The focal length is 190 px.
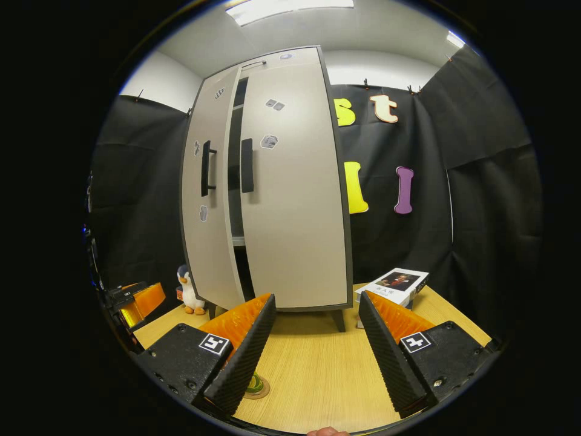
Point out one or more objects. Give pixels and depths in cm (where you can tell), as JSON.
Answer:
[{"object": "coaster", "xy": [266, 390]}, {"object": "books", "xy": [394, 284], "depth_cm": 44.0}, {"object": "wooden table", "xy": [318, 369]}]

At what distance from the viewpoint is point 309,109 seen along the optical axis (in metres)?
0.374

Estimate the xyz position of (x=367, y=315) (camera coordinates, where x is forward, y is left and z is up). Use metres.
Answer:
(0.110, -0.056, -0.083)

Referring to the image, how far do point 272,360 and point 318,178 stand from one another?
0.490 m

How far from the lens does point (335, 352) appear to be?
1.015 ft

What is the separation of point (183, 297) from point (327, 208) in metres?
0.663

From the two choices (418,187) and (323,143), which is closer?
(323,143)

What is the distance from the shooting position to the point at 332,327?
1.403ft

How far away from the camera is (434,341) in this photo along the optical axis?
44mm

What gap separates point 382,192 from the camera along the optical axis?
2.661ft

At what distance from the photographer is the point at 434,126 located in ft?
2.176

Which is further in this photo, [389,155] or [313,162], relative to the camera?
[389,155]

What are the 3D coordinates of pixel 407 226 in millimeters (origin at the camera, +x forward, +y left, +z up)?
(808, -602, -37)

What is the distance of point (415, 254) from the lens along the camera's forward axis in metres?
0.809

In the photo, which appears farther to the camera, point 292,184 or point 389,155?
point 389,155

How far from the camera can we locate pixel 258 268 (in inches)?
15.91

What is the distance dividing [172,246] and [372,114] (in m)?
1.354

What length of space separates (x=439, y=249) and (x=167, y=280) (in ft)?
5.040
